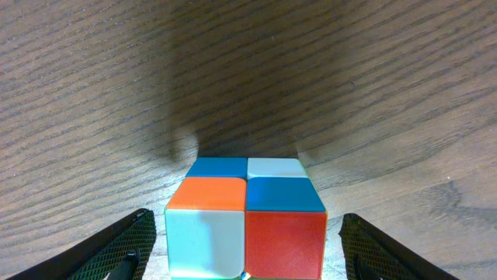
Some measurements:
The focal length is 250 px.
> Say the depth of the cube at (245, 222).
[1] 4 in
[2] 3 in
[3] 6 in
2
